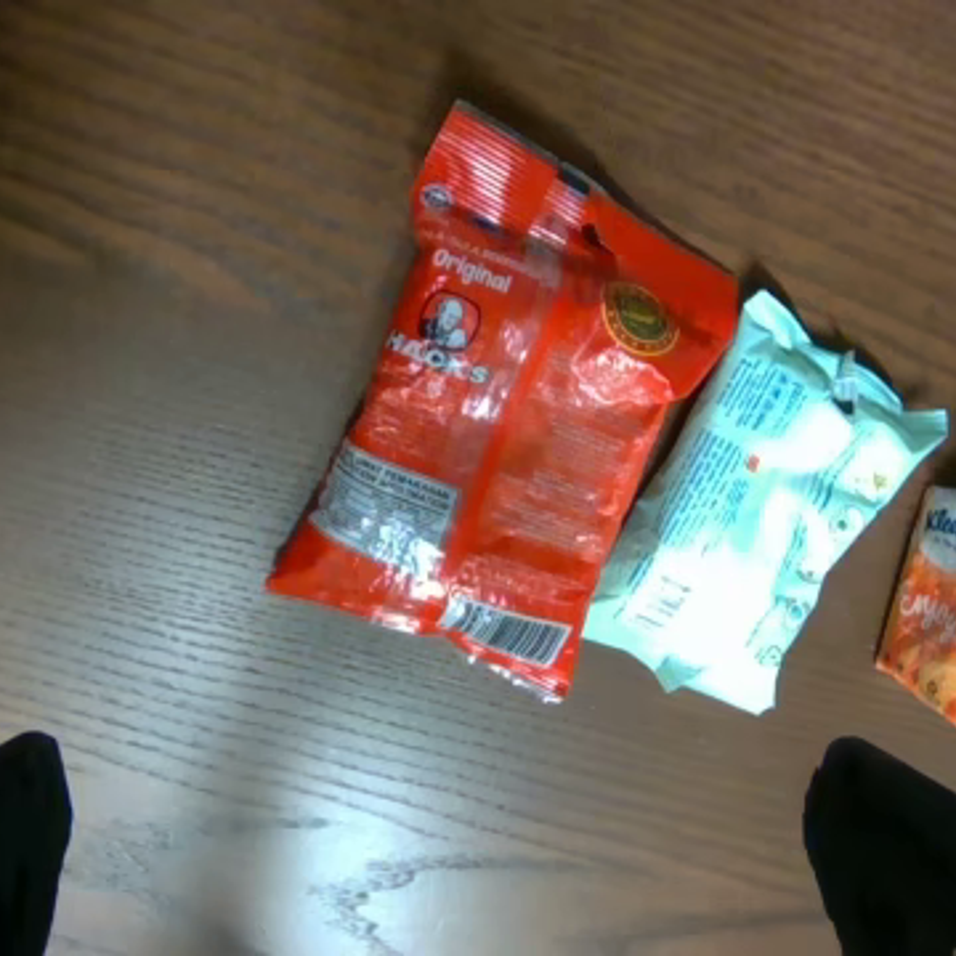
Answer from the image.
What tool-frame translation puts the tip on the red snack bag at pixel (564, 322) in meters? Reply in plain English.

Move the gripper 0.041 metres to the right, 0.000 metres up and 0.183 metres forward.

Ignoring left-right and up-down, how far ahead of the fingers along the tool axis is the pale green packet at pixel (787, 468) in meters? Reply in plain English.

Around 0.187 metres forward.

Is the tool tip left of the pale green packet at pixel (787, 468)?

Yes.

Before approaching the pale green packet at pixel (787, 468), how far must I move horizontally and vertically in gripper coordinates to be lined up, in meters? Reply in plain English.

In the tool frame, pointing the fingers straight at the pale green packet at pixel (787, 468) calls for a shift of 0.118 metres to the right and 0.050 metres down.

